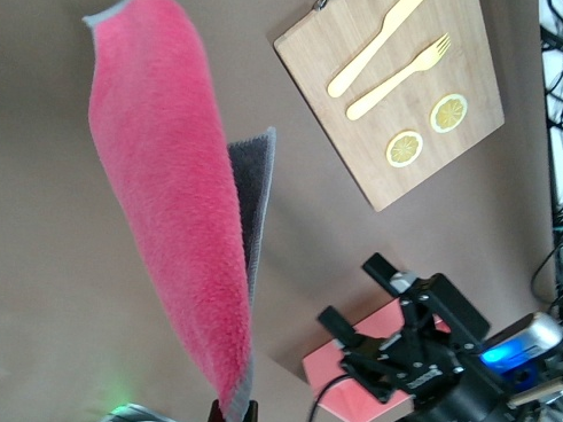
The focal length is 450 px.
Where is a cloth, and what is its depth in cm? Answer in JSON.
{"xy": [172, 229], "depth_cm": 15.6}
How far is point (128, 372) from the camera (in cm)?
84.3
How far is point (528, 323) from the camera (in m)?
0.399
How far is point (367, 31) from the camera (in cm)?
54.4
